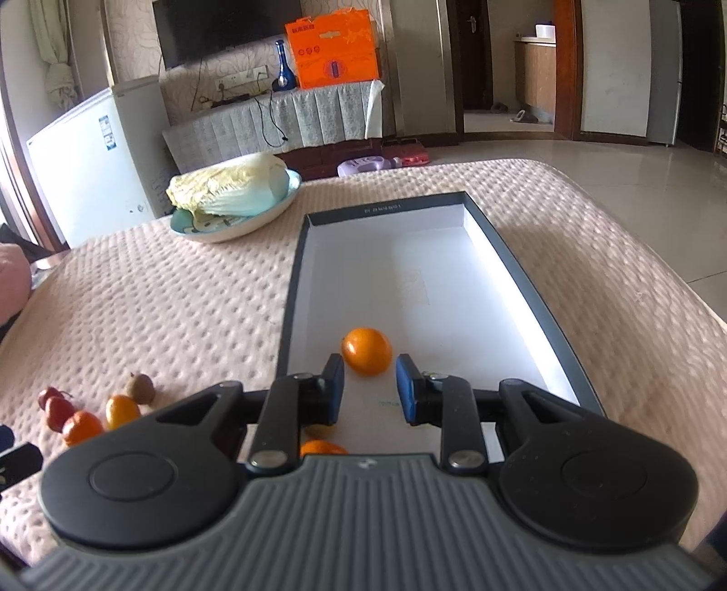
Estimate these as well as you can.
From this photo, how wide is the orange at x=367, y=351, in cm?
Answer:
3.5 cm
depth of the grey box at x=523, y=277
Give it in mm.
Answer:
228 mm
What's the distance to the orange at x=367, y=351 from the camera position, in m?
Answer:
0.210 m
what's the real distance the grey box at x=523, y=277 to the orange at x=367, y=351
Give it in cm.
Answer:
12.4 cm
